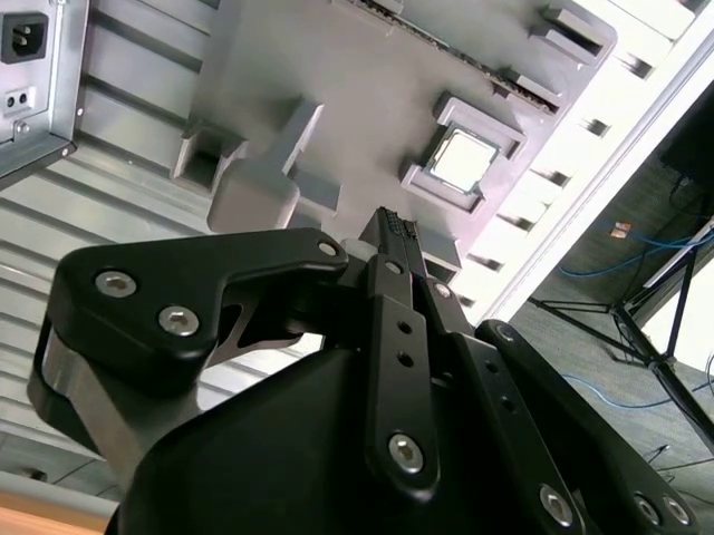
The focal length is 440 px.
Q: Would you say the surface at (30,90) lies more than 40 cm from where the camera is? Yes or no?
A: No
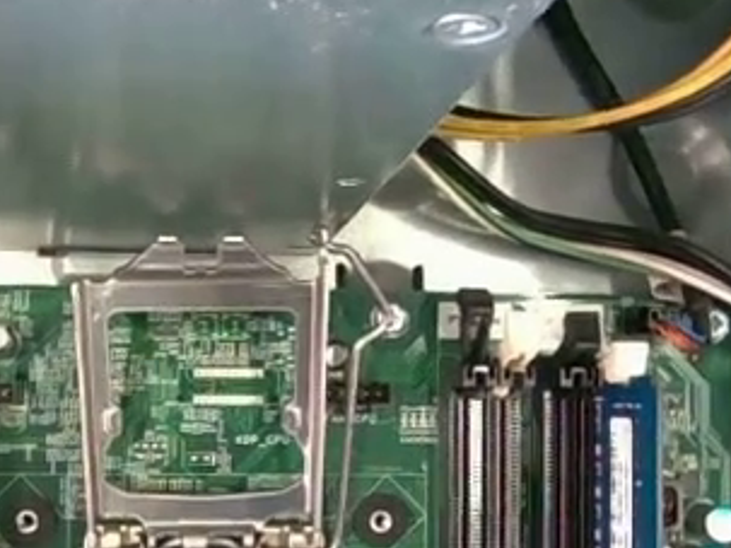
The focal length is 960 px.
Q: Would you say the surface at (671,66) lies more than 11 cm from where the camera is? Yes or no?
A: Yes
